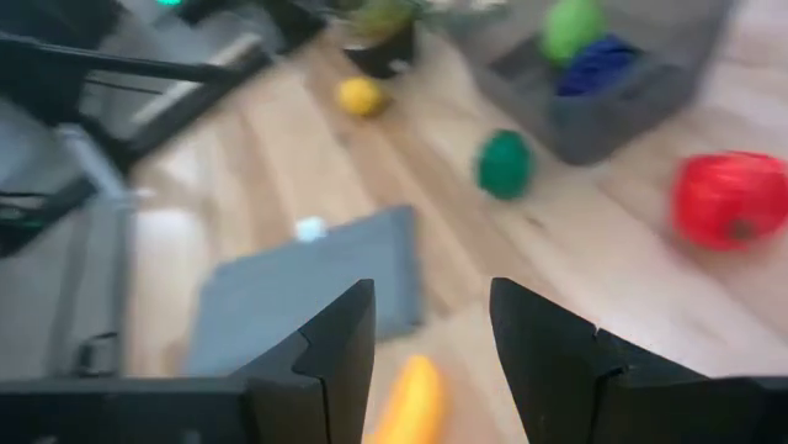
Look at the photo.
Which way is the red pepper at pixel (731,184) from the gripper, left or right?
Right
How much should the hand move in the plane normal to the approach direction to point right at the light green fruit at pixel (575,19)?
Right by 5.6 inches and up by 3.9 inches
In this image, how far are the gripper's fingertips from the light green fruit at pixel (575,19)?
Approx. 13.1 inches
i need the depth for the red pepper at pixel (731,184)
Approx. 8.5 inches
